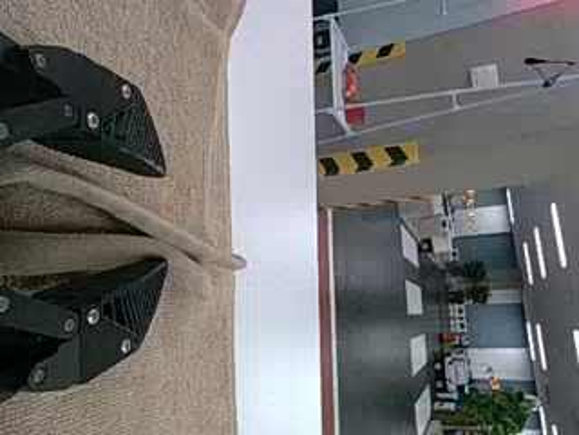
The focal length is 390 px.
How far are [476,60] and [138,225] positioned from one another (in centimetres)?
223.4

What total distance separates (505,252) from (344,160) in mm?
11882

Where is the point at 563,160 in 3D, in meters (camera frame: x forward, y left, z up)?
(2.102, -1.515, 0.316)

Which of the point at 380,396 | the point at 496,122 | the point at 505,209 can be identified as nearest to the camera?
the point at 496,122

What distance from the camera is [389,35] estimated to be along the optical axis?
223.6cm

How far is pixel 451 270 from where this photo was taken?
1271.0cm

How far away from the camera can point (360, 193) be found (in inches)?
103.40

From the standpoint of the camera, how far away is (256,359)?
33.0cm

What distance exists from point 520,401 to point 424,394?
10.035 feet

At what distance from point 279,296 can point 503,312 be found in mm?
13851

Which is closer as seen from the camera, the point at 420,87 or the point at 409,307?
the point at 420,87

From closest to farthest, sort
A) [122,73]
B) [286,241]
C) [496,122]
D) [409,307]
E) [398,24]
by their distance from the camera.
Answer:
[122,73] → [286,241] → [496,122] → [398,24] → [409,307]

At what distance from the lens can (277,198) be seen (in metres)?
0.404

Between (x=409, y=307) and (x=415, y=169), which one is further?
(x=409, y=307)

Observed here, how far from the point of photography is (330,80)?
2.341m

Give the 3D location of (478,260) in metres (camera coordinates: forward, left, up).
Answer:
(12.391, -6.077, -1.364)

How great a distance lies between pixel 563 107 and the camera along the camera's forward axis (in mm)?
1760

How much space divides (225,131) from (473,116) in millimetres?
1943

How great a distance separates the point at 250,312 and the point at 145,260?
0.148 m

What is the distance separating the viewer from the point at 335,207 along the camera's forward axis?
3.117 m

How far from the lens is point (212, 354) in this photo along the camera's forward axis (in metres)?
0.269

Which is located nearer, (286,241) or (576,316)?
(286,241)

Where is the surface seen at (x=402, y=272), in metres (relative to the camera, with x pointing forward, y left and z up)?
(6.206, -1.804, -0.878)
